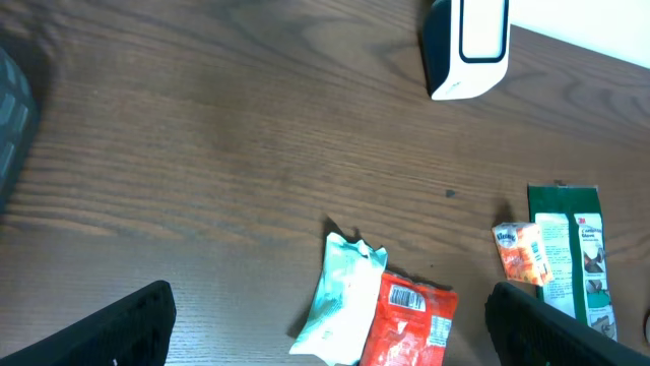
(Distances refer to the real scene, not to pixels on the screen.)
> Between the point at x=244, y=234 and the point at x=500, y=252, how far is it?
roughly 0.337 m
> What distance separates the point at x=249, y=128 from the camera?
0.362 m.
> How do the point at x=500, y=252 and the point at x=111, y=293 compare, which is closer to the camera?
The point at x=111, y=293 is closest.
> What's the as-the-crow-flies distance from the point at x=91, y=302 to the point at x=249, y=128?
About 0.222 m.
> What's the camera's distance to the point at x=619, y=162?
Close to 0.547 m.
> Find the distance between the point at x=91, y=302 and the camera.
About 0.297 m.
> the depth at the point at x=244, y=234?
The depth is 0.347 m.
